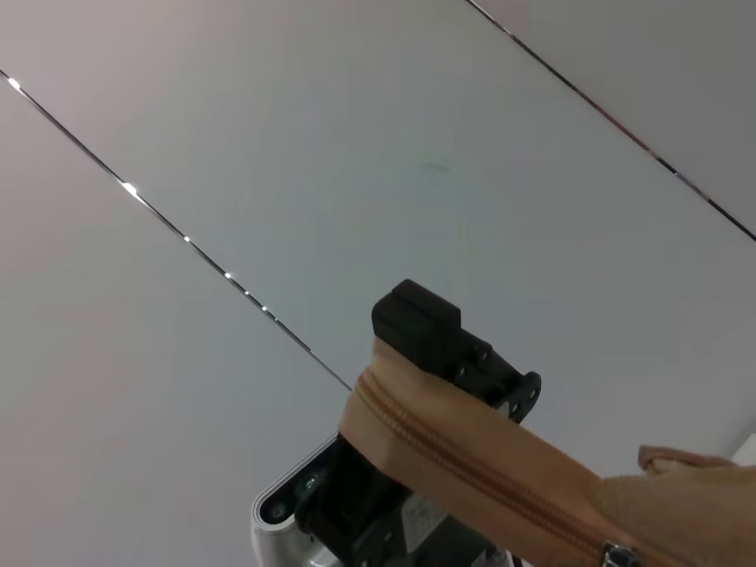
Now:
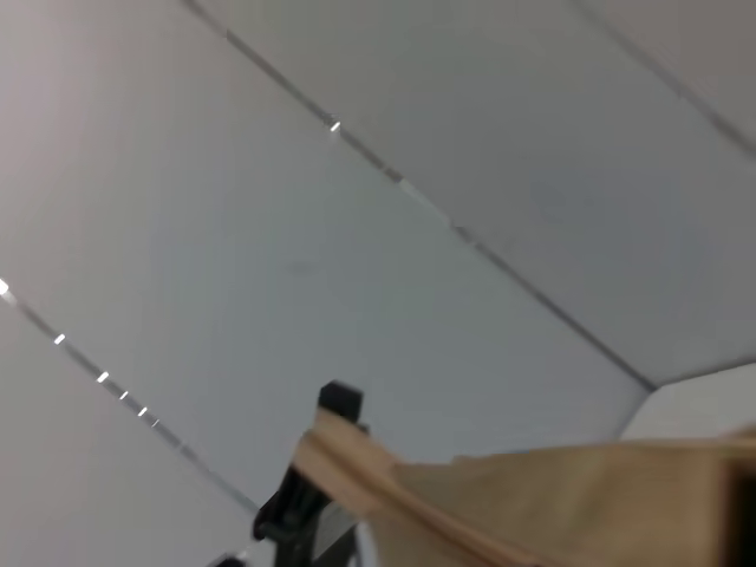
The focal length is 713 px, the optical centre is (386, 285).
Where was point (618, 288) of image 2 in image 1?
out of view
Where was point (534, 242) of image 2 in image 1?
[715, 141]
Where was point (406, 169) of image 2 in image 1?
[561, 54]
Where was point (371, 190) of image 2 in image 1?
[518, 80]
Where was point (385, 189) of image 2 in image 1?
[534, 79]
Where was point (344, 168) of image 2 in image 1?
[487, 54]
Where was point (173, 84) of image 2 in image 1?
out of view
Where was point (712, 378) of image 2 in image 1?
out of view
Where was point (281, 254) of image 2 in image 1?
[415, 155]
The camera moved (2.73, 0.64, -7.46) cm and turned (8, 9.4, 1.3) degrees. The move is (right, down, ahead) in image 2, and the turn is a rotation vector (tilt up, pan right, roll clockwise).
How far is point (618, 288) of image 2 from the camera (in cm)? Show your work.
Match in image 1: out of view, so can't triangulate
Depth ≈ 83.5 cm
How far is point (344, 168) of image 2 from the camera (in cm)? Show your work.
Match in image 1: (487, 54)
Lens distortion: small
Without the rotation = (487, 54) rotated by (-8, -9.4, -1.3) degrees = (364, 161)
Disparity in x = 364 - 344 = 20 px
Pixels from centre = 364 - 386 = -22 px
Depth = (focal length × move right - pixels from centre × move ahead) / disparity = (713 × 2.73 - (-22) × (-7.46)) / 20 = (1946.49 - 164.12) / 20 = 1782.37 / 20 = 89.1 cm
